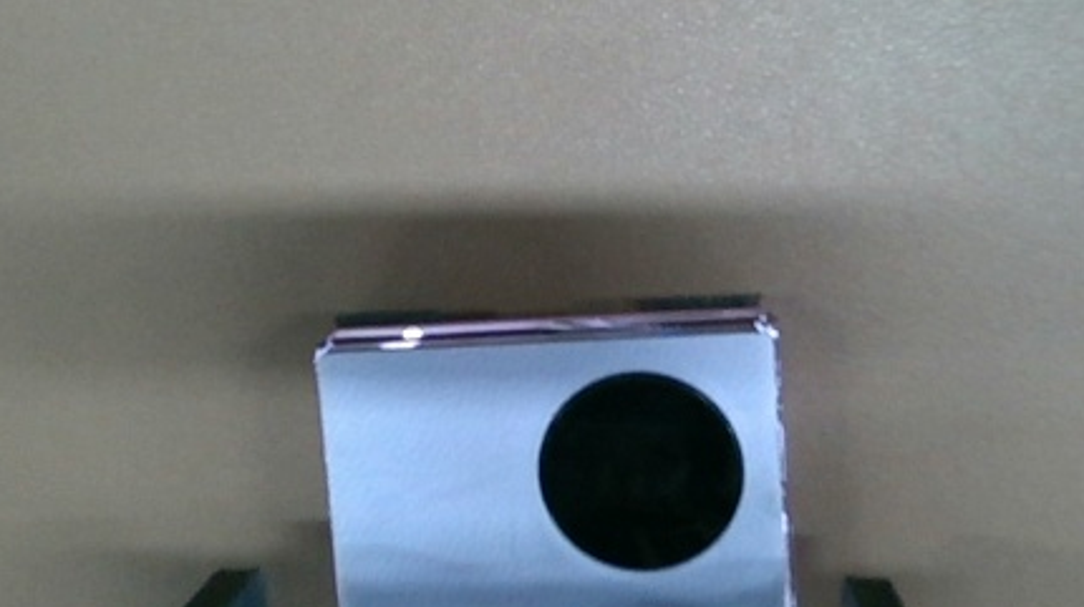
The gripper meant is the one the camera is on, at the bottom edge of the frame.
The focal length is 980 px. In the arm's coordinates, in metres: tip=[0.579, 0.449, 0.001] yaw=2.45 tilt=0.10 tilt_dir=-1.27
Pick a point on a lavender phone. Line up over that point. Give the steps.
Lavender phone: at (555, 572)
Spot straight below the gripper: (562, 598)
Error right in the picture ≈ 0.000 m
Error up in the picture ≈ 0.008 m
Picture right, in the arm's axes = (cos(yaw), sin(yaw)) = (cos(2.45), sin(2.45)) = (-0.770, 0.638)
Picture up, in the arm's axes = (-sin(yaw), cos(yaw)) = (-0.638, -0.770)
Move = error right × picture right + error up × picture up = 0.000 × (-0.770, 0.638) + 0.008 × (-0.638, -0.770) = (-0.005, -0.006) m
Goal = tip + move = (0.579, 0.449) + (-0.005, -0.006) = (0.574, 0.443) m
Length of the move = √((-0.005)² + (-0.006)²) = 0.008 m
Lined up to begin with (within 0.02 m)? 0.008 < 0.02, so yes
